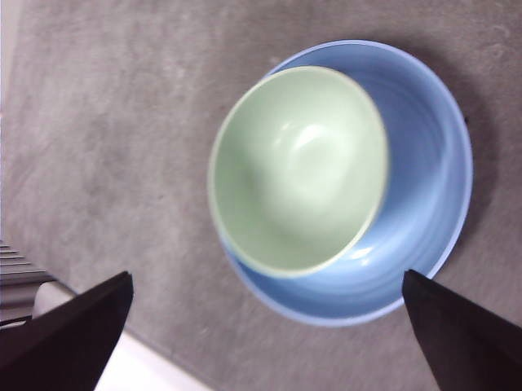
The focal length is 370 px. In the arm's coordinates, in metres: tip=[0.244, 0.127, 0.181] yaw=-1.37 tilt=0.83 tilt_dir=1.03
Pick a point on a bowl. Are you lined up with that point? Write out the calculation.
Bowl: at (298, 169)
Where the gripper would land, going straight down: (418, 269)
Offset right in the image ≈ -0.084 m
Offset up in the image ≈ 0.076 m
Image right, in the arm's axes = (cos(yaw), sin(yaw)) = (cos(-1.37), sin(-1.37)) = (0.199, -0.980)
Image up, in the arm's axes = (-sin(yaw), cos(yaw)) = (0.980, 0.199)
Move = offset right * image right + offset up * image up = -0.084 * (0.199, -0.980) + 0.076 * (0.980, 0.199) = (0.058, 0.097) m
Target = tip + move = (0.244, 0.127) + (0.058, 0.097) = (0.302, 0.224) m
Length of the move = sqrt(0.058^2 + 0.097^2) = 0.113 m
Lined up (within 0.02 m)? 0.113 >= 0.02, so no
